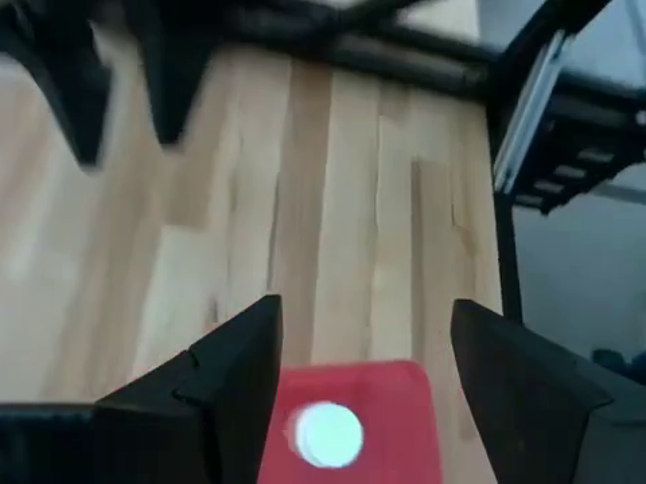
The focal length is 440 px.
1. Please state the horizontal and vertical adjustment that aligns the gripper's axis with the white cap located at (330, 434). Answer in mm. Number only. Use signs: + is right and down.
-13, 148
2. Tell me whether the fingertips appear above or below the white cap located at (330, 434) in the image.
above
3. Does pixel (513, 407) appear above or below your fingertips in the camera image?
below
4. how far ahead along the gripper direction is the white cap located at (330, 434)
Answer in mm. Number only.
118
